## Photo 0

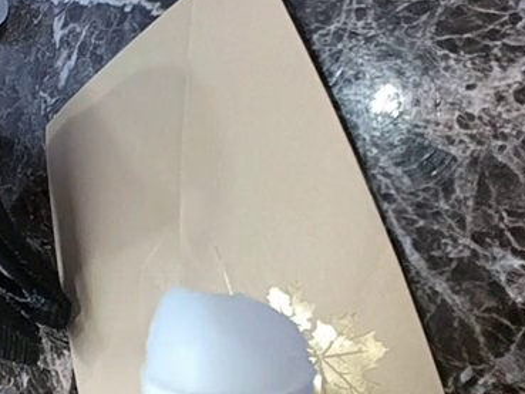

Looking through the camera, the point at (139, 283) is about 13.3 cm away.
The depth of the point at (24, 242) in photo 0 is 13.9 cm.
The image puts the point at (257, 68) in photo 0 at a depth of 12.4 cm.
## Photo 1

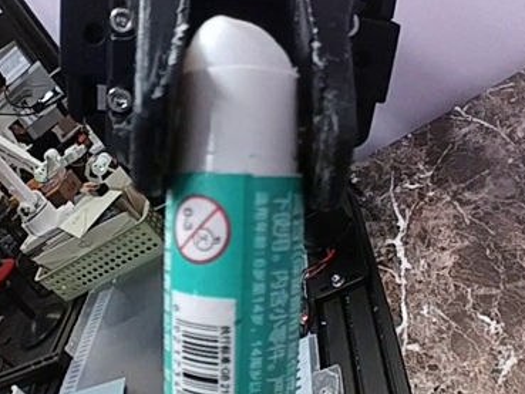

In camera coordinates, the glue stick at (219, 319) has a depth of 7.5 cm.
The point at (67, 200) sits 131.1 cm from the camera.
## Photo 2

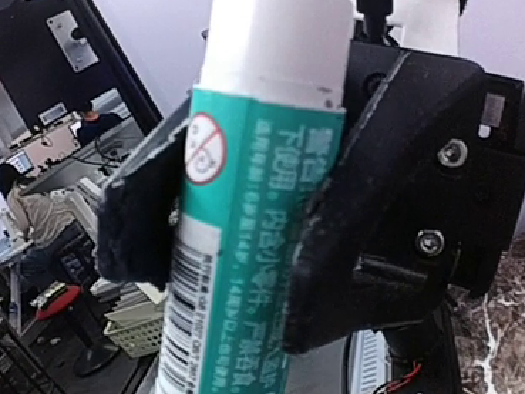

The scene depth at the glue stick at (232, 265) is 6.8 cm.
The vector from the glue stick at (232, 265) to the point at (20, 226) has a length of 355.0 cm.
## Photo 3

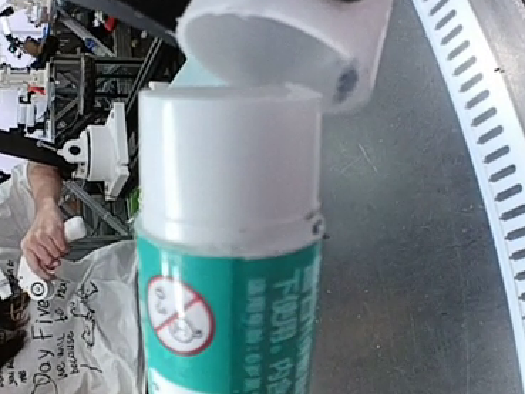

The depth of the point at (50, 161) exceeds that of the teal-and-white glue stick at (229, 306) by 77.8 cm.
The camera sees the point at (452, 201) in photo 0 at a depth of 9.3 cm.
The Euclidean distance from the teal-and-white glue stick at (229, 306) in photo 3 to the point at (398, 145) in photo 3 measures 27.8 cm.
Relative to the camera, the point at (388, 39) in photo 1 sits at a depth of 13.7 cm.
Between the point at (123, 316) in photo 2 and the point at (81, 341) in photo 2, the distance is 259.6 cm.
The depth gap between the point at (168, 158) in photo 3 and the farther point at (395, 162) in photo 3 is 26.5 cm.
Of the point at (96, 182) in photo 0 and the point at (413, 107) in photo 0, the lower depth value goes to the point at (413, 107) in photo 0.
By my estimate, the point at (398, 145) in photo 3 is 30.9 cm from the camera.
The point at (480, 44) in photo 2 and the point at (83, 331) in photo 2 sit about 296.3 cm from each other.
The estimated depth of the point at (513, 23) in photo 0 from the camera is 9.0 cm.
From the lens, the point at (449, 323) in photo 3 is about 27.2 cm away.
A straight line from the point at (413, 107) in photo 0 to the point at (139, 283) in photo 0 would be 8.7 cm long.
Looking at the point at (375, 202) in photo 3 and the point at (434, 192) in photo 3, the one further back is the point at (375, 202) in photo 3.
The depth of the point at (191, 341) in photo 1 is 7.6 cm.
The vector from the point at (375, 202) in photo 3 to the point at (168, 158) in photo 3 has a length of 29.6 cm.
